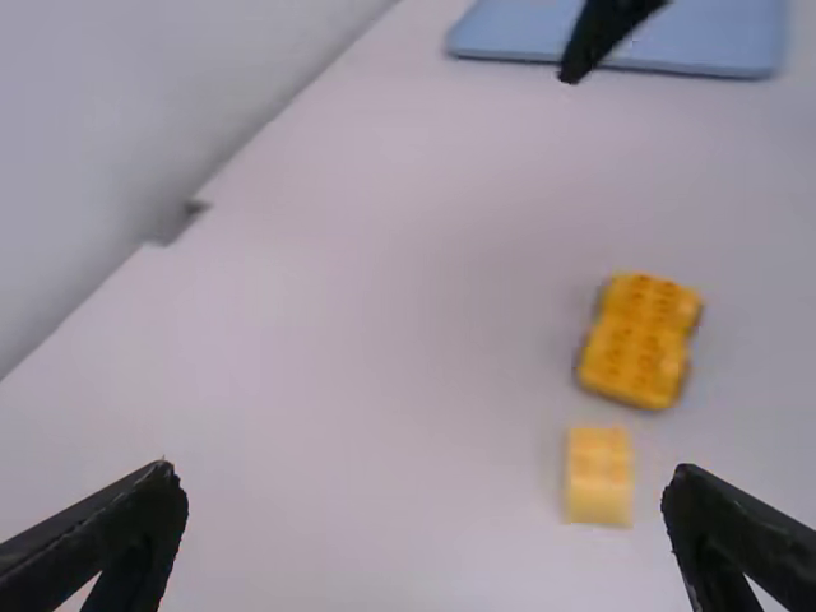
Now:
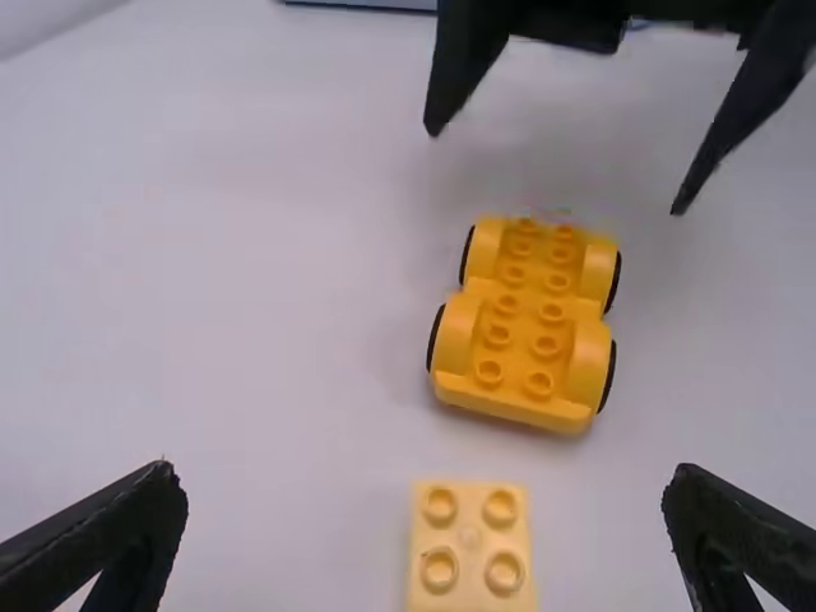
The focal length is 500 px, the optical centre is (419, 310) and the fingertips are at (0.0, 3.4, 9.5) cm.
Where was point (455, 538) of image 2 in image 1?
[591, 453]
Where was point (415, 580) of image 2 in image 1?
[570, 469]
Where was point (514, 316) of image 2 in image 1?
[629, 341]
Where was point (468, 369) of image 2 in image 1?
[600, 370]
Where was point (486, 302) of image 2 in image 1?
[613, 332]
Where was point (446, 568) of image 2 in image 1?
[586, 465]
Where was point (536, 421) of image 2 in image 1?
[637, 402]
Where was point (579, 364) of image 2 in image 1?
[663, 373]
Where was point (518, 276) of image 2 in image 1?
[634, 315]
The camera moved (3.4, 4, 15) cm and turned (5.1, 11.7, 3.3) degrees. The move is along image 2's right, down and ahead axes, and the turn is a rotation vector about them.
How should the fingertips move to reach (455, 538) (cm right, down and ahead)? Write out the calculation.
In image 1: (591, 453)
Lens distortion: small
Corrected for the turn = (591, 453) rotated by (-5.1, -11.7, -3.3) degrees = (495, 487)
Parallax in y = 487 - 538 = -51 px
Pixels from centre = 487 - 310 = 177 px
Depth = (focal length * move down - pixels from centre * move ahead) / parallax = (500 * 4 - 177 * 15) / (-51) = (2000 - 2655) / (-51) = -655 / (-51) = 12.8 cm
Right of the camera = (x - centre x) * depth / focal length = (455 - 419) * 12.8 / 500 = 0.9 cm
Down from the camera = (y - centre y) * depth / focal length = (538 - 310) * 12.8 / 500 = 5.8 cm
From the fingertips = (right, down, depth) - fingertips = (0.9, 5.8, 12.8) - (0.0, 3.4, 9.5) = (0.9, 2.4, 3.3) cm
Between the fingers? no
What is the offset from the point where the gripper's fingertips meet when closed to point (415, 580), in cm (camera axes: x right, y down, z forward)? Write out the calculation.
In image 1: (570, 469)
Lens distortion: small
Corrected for the turn = (570, 469) rotated by (-5.1, -11.7, -3.3) degrees = (477, 506)
Parallax in y = 506 - 580 = -74 px
Pixels from centre = 506 - 310 = 196 px
Depth = (focal length * move down - pixels from centre * move ahead) / parallax = (500 * 4 - 196 * 15) / (-74) = (2000 - 2940) / (-74) = -940 / (-74) = 12.7 cm
Right of the camera = (x - centre x) * depth / focal length = (415 - 419) * 12.7 / 500 = -0.1 cm
Down from the camera = (y - centre y) * depth / focal length = (580 - 310) * 12.7 / 500 = 6.9 cm
From the fingertips = (right, down, depth) - fingertips = (-0.1, 6.9, 12.7) - (0.0, 3.4, 9.5) = (-0.1, 3.5, 3.2) cm
Between the fingers? no
